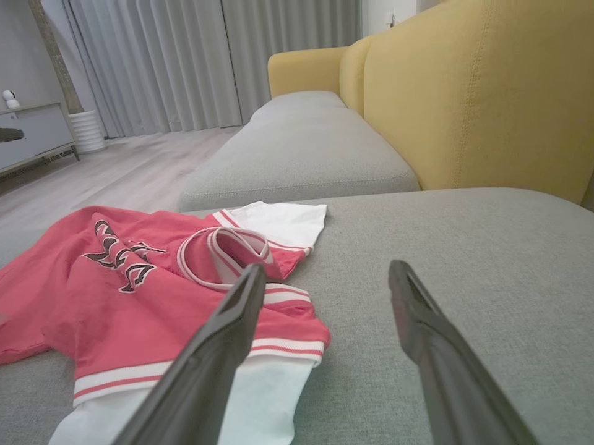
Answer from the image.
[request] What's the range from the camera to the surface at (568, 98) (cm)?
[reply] 50.1
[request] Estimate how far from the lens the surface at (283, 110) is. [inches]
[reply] 65.1
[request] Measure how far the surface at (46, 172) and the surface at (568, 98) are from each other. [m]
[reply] 3.384
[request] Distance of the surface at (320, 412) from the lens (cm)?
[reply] 17.4
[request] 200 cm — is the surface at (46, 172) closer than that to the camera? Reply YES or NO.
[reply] NO
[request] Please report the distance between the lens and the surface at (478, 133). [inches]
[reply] 21.6
